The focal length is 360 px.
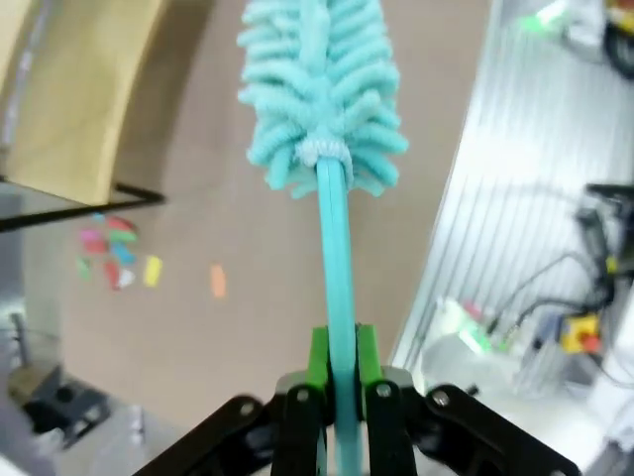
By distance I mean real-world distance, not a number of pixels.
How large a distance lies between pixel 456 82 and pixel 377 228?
245 millimetres

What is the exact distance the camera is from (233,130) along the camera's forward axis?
1.591ft

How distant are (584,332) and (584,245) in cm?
18.6

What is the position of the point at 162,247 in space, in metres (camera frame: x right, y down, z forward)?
(-0.243, 0.005, 0.516)

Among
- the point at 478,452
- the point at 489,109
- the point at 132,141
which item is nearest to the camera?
the point at 478,452

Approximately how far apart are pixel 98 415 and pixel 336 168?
7.017 ft

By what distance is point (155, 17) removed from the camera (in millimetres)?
309

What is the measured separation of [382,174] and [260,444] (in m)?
0.107

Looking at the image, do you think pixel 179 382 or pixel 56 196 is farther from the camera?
pixel 179 382

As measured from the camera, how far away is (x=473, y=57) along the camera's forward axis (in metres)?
0.454

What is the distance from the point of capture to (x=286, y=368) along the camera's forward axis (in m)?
0.544

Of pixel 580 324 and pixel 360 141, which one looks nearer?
pixel 360 141

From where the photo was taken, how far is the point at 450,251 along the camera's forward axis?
64.3cm

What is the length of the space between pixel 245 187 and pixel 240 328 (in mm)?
213

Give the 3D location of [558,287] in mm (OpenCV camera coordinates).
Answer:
(499, 91, 641)

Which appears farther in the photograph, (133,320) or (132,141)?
(133,320)

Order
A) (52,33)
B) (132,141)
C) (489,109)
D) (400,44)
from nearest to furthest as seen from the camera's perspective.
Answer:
(52,33), (400,44), (132,141), (489,109)

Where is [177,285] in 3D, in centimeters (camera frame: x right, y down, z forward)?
(-22.2, 6.4, 52.6)

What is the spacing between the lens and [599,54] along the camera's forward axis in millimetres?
549

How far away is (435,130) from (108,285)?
0.571 metres

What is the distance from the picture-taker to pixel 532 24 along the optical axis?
0.552m

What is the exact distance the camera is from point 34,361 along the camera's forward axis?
5.395 feet

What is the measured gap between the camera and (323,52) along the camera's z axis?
0.120 m
